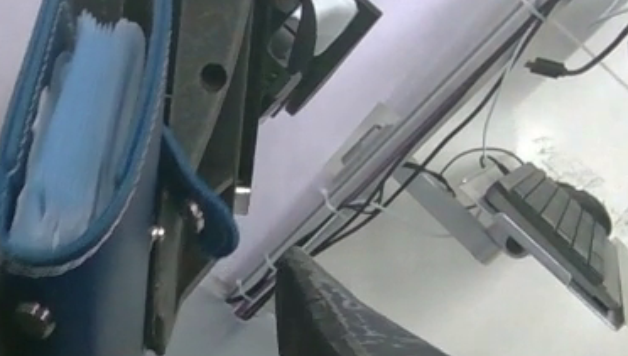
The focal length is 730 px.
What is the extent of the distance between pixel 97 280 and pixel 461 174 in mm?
812

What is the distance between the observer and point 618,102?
3.513 ft

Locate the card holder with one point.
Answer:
(90, 269)

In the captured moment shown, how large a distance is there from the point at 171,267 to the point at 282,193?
71.8 cm

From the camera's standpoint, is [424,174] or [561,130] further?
[561,130]

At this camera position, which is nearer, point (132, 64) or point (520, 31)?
point (132, 64)

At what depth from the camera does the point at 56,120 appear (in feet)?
0.378

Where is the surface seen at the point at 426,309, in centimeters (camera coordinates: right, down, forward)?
(17.0, 20.7, 119.3)

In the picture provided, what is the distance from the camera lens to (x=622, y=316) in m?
0.653

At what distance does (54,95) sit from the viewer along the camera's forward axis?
122mm

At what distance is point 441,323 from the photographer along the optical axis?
47.49 inches

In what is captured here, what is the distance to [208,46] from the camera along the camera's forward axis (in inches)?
8.27

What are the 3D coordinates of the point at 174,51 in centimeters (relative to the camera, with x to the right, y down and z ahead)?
(-4.1, -3.7, 20.9)

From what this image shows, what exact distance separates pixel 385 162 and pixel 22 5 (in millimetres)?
441

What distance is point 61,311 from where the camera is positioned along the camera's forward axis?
0.369ft

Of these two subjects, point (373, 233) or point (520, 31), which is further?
point (373, 233)

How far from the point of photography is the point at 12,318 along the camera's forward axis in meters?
0.112

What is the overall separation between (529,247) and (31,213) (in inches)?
23.69
